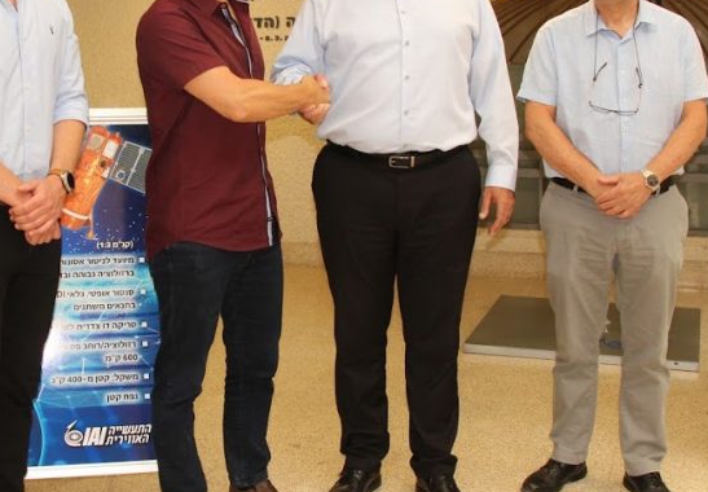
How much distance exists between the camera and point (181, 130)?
8.49 ft

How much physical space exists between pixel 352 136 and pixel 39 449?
1271 millimetres

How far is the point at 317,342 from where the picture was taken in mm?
5047

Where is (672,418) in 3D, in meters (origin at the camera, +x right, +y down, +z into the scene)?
(1.15, 0.62, 4.00)

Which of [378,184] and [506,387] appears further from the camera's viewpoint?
[506,387]

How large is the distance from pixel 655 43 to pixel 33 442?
208 cm

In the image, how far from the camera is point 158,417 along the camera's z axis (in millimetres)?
2727

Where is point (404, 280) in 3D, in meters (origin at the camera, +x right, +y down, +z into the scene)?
(0.14, 0.09, 2.93)

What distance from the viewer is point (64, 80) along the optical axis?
2.46 meters

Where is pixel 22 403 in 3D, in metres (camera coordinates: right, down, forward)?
(-0.77, 0.37, 2.47)

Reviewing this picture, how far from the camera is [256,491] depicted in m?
3.03

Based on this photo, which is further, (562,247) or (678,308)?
(678,308)

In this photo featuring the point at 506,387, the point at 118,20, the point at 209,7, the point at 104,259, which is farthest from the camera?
the point at 118,20

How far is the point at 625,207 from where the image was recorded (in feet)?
9.58

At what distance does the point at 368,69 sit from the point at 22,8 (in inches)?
36.5

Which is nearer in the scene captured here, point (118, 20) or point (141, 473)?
point (141, 473)

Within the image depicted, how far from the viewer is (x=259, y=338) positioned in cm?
280

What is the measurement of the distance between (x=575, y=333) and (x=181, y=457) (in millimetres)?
1182

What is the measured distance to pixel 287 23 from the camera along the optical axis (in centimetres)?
689

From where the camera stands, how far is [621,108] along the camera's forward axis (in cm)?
298

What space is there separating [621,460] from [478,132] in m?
1.23

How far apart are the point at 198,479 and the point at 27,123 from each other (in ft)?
3.50

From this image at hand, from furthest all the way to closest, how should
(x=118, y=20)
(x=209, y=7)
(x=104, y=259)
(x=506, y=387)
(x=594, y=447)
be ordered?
(x=118, y=20) → (x=506, y=387) → (x=594, y=447) → (x=104, y=259) → (x=209, y=7)
